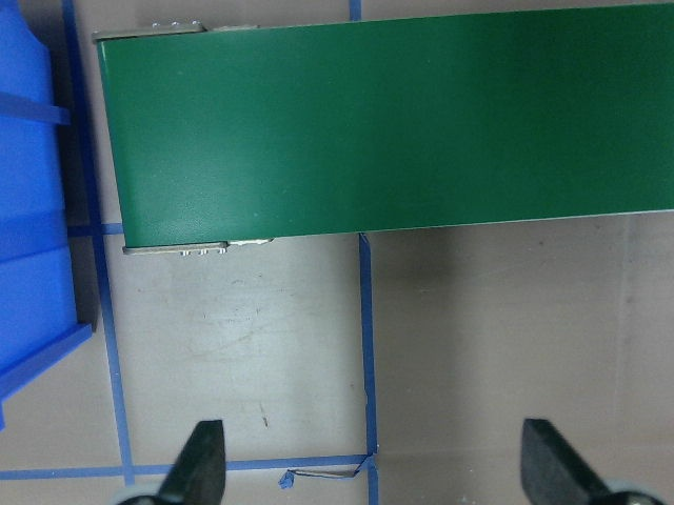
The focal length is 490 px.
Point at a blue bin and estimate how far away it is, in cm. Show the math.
Position in the image: (40, 330)
Opposite edges: (45, 48), (45, 368)
Span in the image = 368 - 48 = 320 px
Physical span ≈ 25.3 cm
Depth = focal length * physical span / span in the image = 490 * 25.3 / 320 = 38.7 cm
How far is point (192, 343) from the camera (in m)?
0.453
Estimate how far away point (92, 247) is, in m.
0.435
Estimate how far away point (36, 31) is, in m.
0.403
